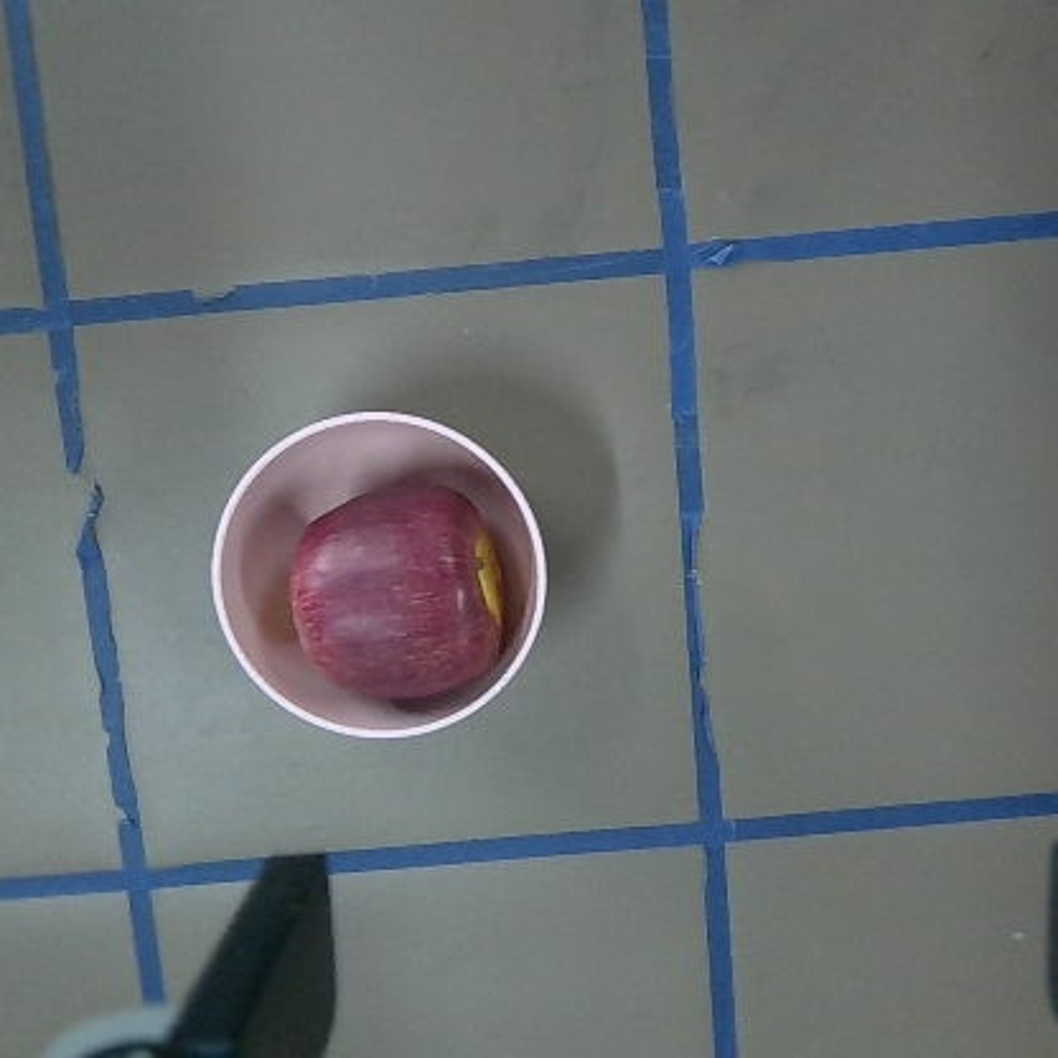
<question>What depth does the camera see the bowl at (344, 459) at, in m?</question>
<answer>Approximately 0.462 metres</answer>
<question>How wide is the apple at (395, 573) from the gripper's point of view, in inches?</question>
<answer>Approximately 2.8 inches</answer>
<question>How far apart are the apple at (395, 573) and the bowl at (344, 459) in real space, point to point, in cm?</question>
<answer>Approximately 7.3 centimetres</answer>
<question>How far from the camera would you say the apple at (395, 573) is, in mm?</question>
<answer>Approximately 408 millimetres</answer>
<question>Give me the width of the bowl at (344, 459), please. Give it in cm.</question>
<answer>Approximately 11.9 centimetres</answer>
